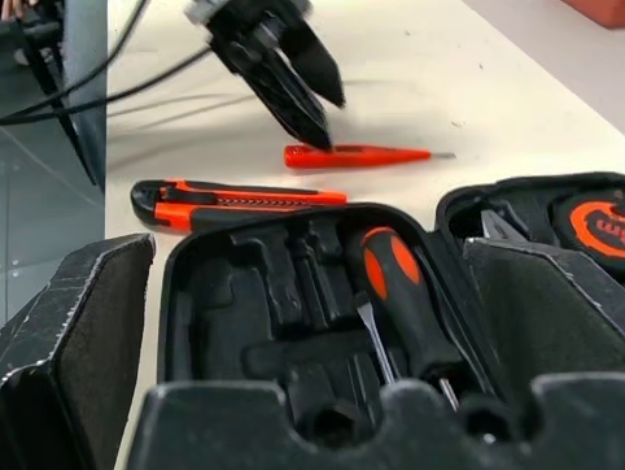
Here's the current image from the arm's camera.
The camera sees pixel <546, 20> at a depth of 55.5 centimeters.
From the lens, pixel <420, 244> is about 27.7 centimeters away.
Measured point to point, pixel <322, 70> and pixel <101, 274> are 29.8 centimeters apart.
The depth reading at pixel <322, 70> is 34.4 centimeters.
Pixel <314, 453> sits 4.5 centimeters from the camera.
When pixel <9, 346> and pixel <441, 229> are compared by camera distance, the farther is pixel <441, 229>.
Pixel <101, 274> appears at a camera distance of 7.1 centimeters.
